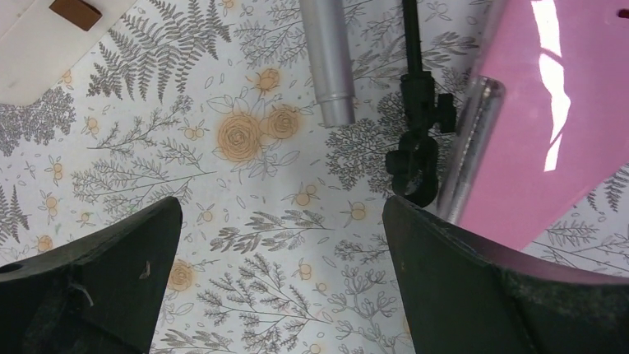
Say whether the arm needs to shift left or right to align with the pink case at <544, 99>.

right

What is the current distance between the fingertips and the silver tube at <324, 41>, in cm?

16 centimeters

What's the forward offset of the pink case at <544, 99> from the fingertips along the tool axis, in cm?

7 centimeters

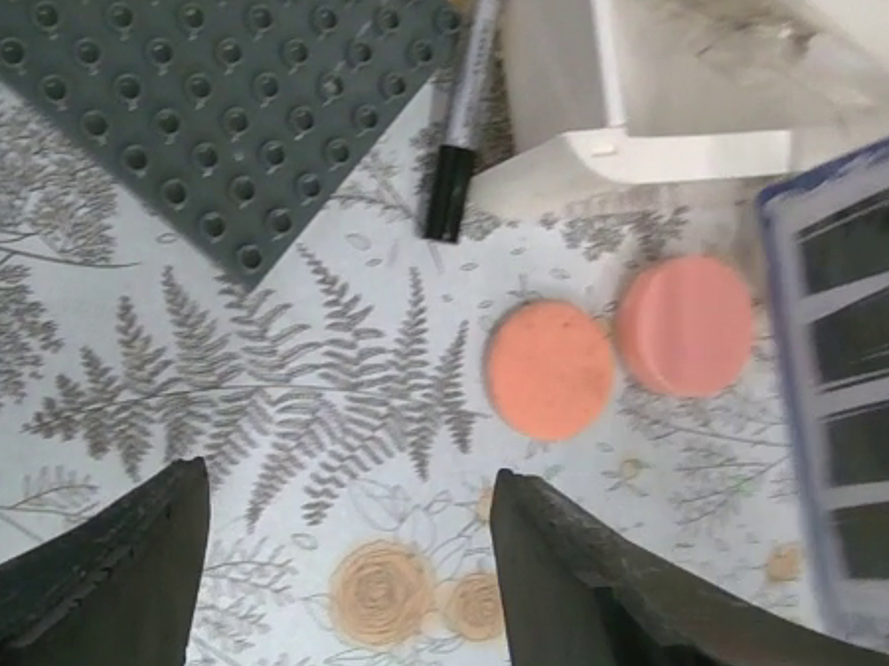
Say whether the arm needs to shift left or right to align with the grey baseplate at <200, 52>.

left

What is the current distance between the fingertips and the black pen-like stick at <457, 121>, in cm?

19 centimeters

What's the forward offset of the grey baseplate at <200, 52> from the fingertips along the tool axis, in cm?

18 centimeters

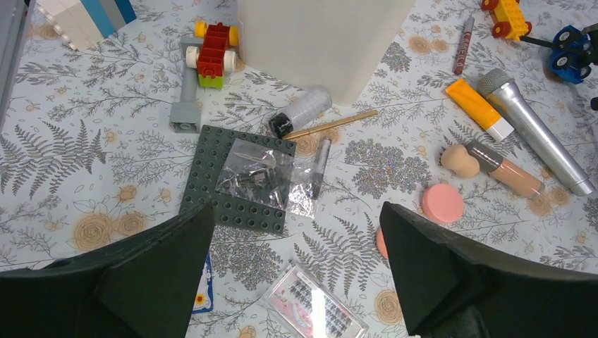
Say whether the arm needs to shift left or right to align with the orange tube at <478, 107>.

right

What's the forward offset of the orange tube at <478, 107> from the fingertips along the tool axis, in cm?

30 centimeters

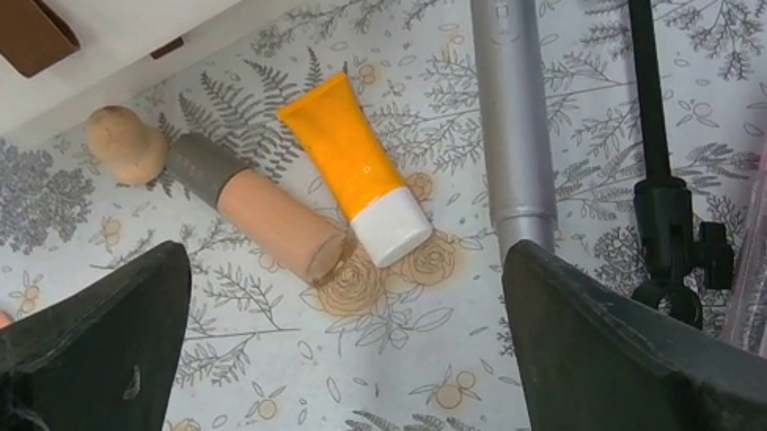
What's the forward offset of the orange tube at <349, 158> from the fingertips along the tool axis, in cm?

15 centimeters

